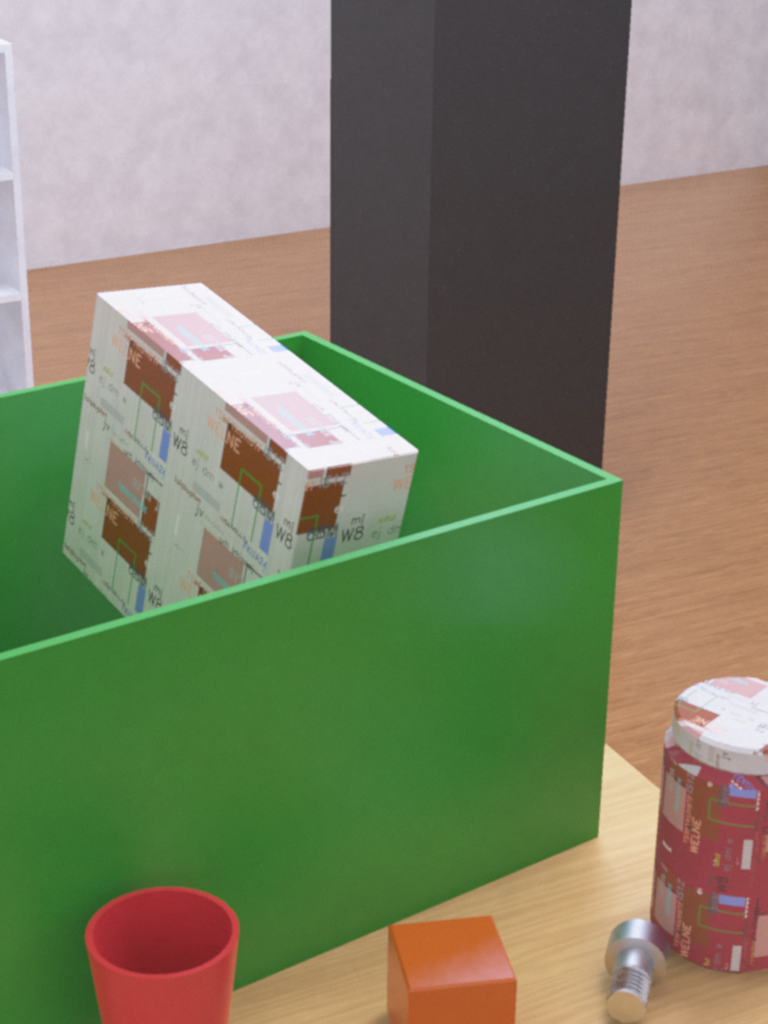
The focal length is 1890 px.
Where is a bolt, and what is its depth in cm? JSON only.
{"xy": [634, 967], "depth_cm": 92.5}
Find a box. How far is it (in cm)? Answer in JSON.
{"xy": [217, 455], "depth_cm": 96.2}
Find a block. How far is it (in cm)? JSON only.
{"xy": [449, 973], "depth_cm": 87.6}
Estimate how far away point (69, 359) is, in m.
4.058
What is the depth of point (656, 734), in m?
2.629
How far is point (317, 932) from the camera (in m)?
0.965
